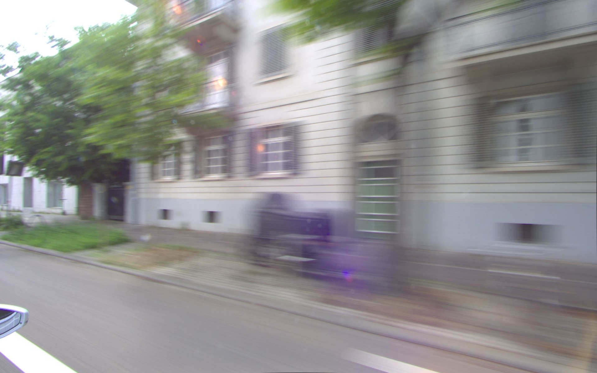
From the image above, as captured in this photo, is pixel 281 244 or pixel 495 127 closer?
pixel 281 244

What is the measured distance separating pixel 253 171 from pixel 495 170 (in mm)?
7391

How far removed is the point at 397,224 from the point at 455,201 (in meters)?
4.55

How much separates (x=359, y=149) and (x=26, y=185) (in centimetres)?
3306

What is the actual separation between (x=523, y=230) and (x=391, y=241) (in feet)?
16.3

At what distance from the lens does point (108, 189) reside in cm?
1740

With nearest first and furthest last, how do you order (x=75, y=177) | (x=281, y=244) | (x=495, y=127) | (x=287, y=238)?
(x=287, y=238)
(x=281, y=244)
(x=495, y=127)
(x=75, y=177)

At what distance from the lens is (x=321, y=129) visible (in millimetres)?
9621

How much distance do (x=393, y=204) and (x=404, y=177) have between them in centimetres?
37

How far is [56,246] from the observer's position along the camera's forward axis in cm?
866

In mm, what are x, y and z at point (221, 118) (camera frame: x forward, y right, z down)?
(8152, -2056, -1882)

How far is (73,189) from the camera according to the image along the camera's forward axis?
74.6ft

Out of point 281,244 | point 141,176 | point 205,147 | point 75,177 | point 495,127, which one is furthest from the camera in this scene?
point 75,177

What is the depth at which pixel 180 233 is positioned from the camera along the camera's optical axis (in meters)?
11.8

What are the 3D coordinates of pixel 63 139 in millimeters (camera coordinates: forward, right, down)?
(14802, -11424, -2465)

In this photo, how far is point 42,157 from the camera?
16.4 meters

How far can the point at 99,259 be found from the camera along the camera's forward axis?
734 cm

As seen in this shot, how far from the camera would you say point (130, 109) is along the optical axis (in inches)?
259

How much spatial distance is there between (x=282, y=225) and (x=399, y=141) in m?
2.48

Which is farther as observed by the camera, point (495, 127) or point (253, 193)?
point (253, 193)

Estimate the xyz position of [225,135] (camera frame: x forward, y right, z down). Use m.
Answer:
(11.83, -2.83, -2.11)

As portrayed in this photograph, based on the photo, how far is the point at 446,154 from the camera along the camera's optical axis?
799cm

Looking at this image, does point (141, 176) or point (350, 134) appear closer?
point (350, 134)
